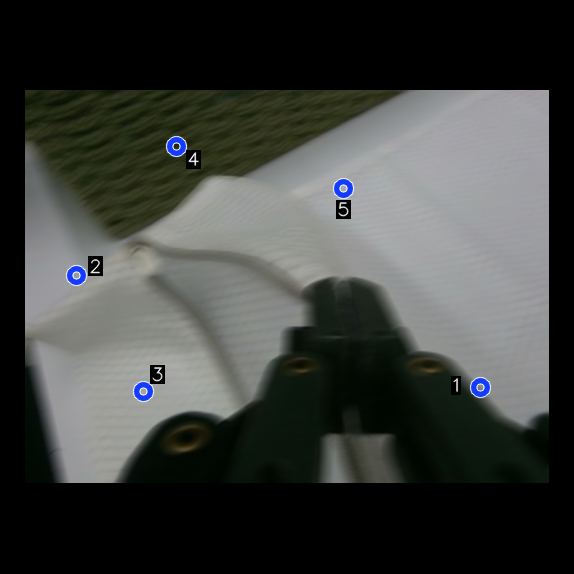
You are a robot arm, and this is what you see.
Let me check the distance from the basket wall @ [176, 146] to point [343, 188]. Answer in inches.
5.2
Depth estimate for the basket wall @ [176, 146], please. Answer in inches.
10.5
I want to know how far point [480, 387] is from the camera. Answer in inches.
7.5
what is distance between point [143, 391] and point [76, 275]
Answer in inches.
4.8
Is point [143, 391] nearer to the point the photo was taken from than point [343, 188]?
Yes
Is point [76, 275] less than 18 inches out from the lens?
Yes
